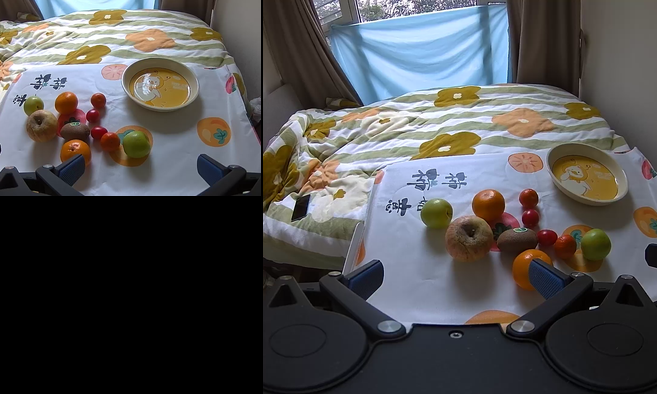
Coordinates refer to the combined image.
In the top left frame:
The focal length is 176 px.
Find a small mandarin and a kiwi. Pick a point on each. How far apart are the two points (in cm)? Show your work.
Small mandarin: at (109, 141), depth ~ 33.5 cm
Kiwi: at (74, 131), depth ~ 33.6 cm
Gap across the image ~ 7.5 cm
Depth gap = 33.6 - 33.5 = 0.1 cm
Distance = sqrt(gap across the image**2 + depth gap**2) = sqrt(7.5**2 + 0.1**2) = 7.5 cm
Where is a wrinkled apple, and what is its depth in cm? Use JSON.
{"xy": [41, 125], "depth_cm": 32.0}
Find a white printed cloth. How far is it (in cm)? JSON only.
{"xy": [172, 169], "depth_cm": 33.1}
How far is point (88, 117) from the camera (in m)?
0.380
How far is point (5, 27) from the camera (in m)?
1.064
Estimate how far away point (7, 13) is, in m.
1.197
